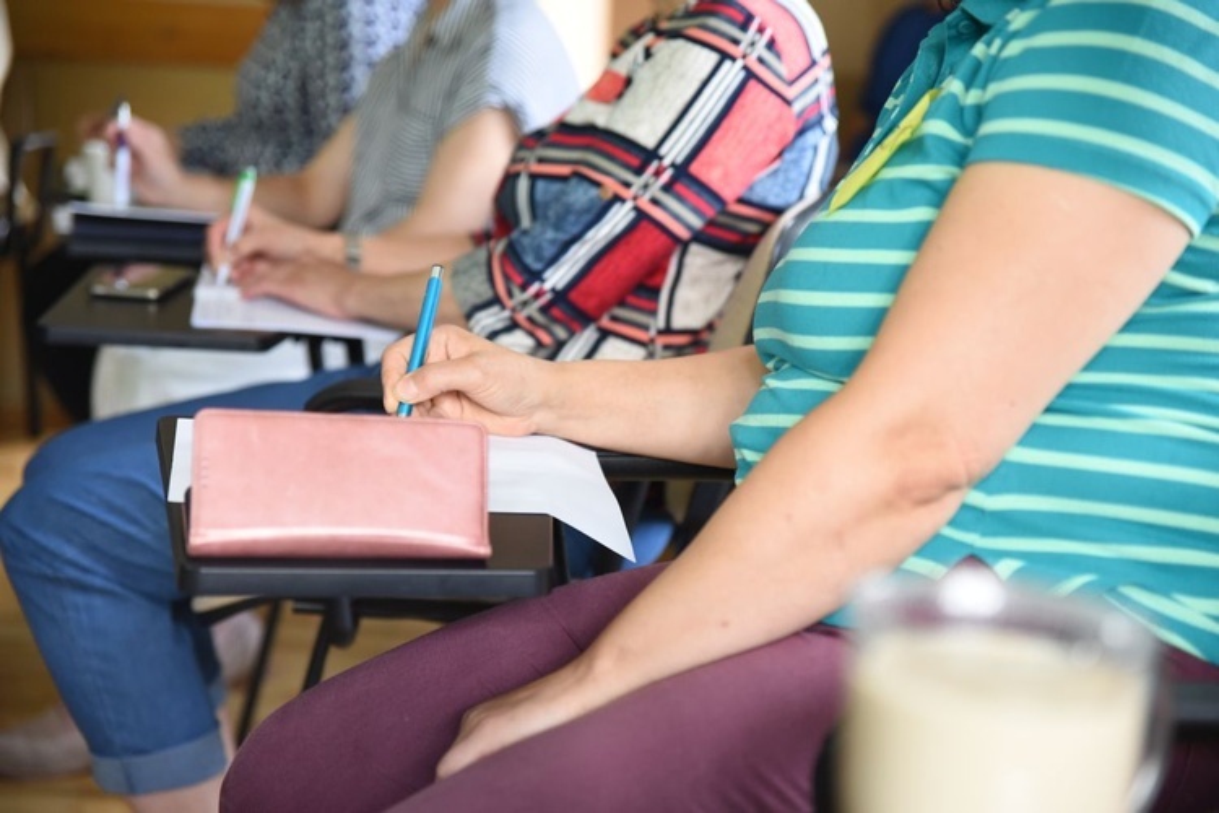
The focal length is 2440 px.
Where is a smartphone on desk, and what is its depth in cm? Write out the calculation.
Pixel: (140, 282)
Endpoints: (90, 286), (197, 275)
Apparent size = sqrt((197 - 90)**2 + (286 - 275)**2) = 108 px
Physical size ~ 10.9 cm
Distance = focal length * physical size / apparent size = 2440 * 10.9 / 108 = 246.3 cm
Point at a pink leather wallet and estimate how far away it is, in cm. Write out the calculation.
Pixel: (337, 488)
Endpoints: (190, 482), (483, 491)
Apparent size = sqrt((483 - 190)**2 + (491 - 482)**2) = 293 px
Physical size ~ 17.7 cm
Distance = focal length * physical size / apparent size = 2440 * 17.7 / 293 = 147.4 cm
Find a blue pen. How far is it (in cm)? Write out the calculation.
Pixel: (423, 330)
Endpoints: (403, 417), (439, 265)
Apparent size = sqrt((439 - 403)**2 + (417 - 265)**2) = 156 px
Physical size ~ 11.4 cm
Distance = focal length * physical size / apparent size = 2440 * 11.4 / 156 = 178.3 cm
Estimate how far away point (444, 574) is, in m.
1.450
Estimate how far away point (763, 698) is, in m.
1.483
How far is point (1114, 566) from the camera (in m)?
1.510
